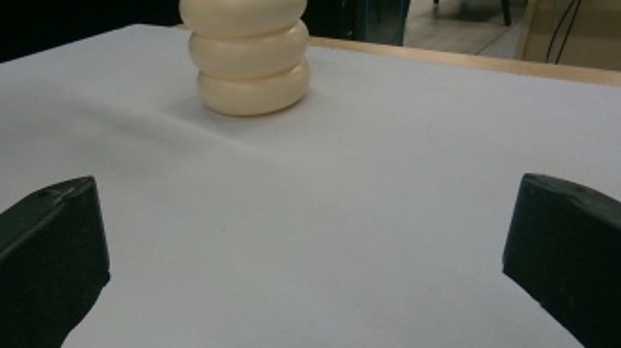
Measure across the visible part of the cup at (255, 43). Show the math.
Real span ≈ 9.7 cm
Endpoints: (189, 45), (308, 43)
Span in the image = √((308 − 189)² + (45 − 43)²) = 119 px
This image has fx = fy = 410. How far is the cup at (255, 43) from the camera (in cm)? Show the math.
Depth = focal length × real span ÷ span in the image = 410 × 9.7 ÷ 119 = 33.4 cm
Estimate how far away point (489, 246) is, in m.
0.196
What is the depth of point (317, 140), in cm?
30.2
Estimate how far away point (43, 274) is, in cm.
6.9
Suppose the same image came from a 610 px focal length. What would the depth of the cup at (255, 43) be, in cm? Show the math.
Depth = focal length × real span ÷ span in the image = 610 × 9.7 ÷ 119 = 49.7 cm
